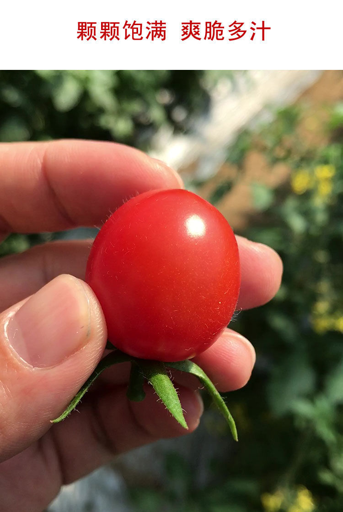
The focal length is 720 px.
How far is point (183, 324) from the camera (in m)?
0.134
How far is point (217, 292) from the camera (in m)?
0.135
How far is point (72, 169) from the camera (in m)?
0.176
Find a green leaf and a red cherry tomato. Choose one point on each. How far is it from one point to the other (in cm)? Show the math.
Green leaf: at (208, 387), depth ≈ 13.8 cm
Red cherry tomato: at (164, 275), depth ≈ 13.2 cm
Gap in the image plane ≈ 2.3 cm
Depth gap = 13.8 − 13.2 = 0.6 cm
Total distance = √(gap in the image plane² + depth gap²) = √(2.3² + 0.6²) = 2.4 cm
